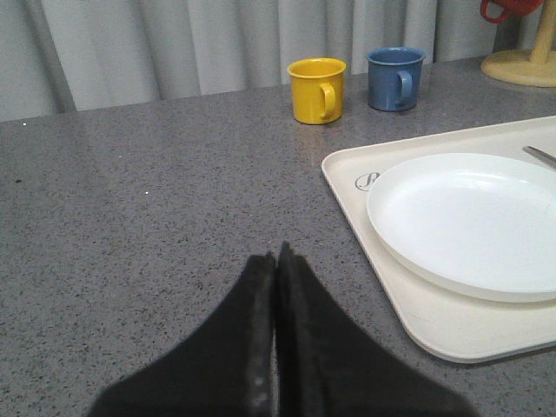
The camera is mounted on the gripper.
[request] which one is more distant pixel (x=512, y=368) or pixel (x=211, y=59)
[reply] pixel (x=211, y=59)
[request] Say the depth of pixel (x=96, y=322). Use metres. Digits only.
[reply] 0.309
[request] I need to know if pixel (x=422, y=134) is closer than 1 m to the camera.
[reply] yes
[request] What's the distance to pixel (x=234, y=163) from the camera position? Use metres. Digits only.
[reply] 0.494
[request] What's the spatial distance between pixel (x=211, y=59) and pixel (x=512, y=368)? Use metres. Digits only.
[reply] 0.576
